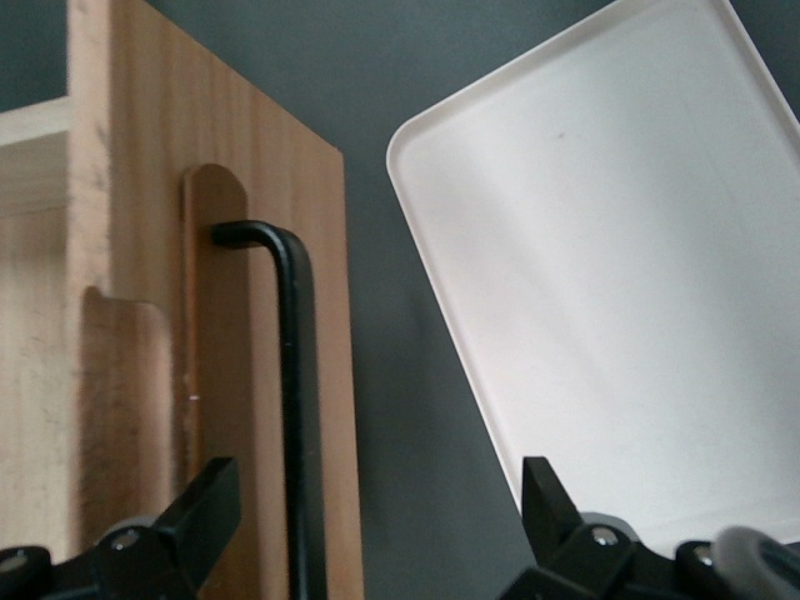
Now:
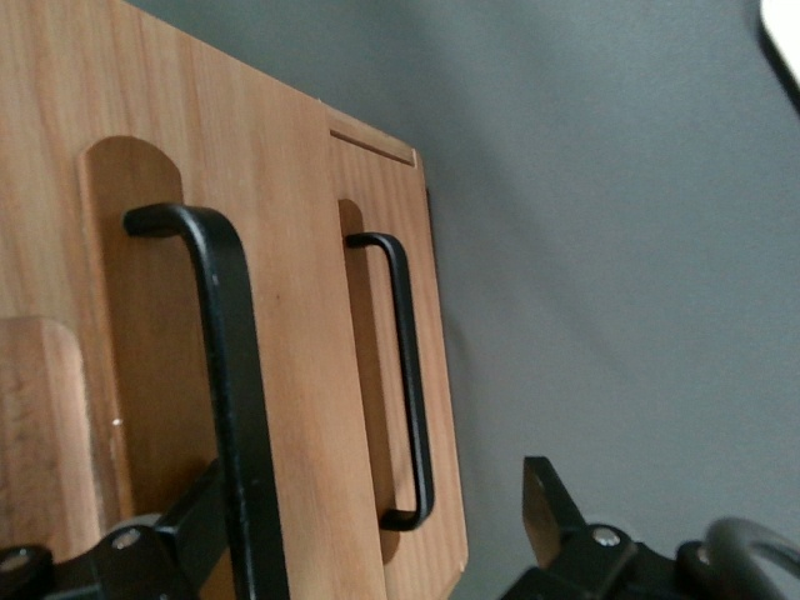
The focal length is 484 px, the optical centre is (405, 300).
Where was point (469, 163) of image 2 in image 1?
hidden
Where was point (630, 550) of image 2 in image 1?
on the gripper
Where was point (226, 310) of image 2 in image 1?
moved
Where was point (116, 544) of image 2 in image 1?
on the gripper
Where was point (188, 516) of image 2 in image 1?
on the gripper
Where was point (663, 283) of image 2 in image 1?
hidden
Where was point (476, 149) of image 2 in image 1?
hidden
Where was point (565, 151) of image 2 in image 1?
hidden
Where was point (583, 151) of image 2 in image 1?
hidden
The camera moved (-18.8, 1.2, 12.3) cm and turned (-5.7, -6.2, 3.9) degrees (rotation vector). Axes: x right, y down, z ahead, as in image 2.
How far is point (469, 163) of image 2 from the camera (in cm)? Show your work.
In image 1: hidden, so can't triangulate
Depth by eye ~ 37.4 cm
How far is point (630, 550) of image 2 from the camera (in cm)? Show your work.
In image 1: it moves with the camera, so can't triangulate
Depth by eye ~ 9.1 cm
